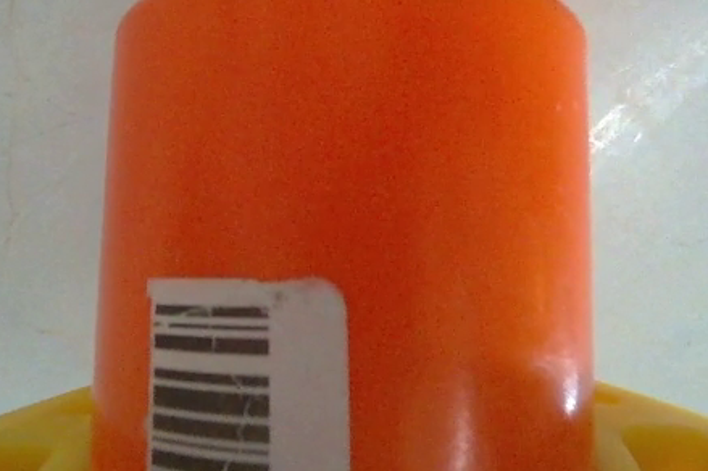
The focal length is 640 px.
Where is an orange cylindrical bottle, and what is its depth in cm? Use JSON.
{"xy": [350, 79], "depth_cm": 5.6}
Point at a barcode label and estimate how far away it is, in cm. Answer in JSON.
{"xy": [250, 357], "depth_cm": 5.4}
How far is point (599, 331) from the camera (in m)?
0.137
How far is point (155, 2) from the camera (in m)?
0.064
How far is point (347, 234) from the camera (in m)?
0.055
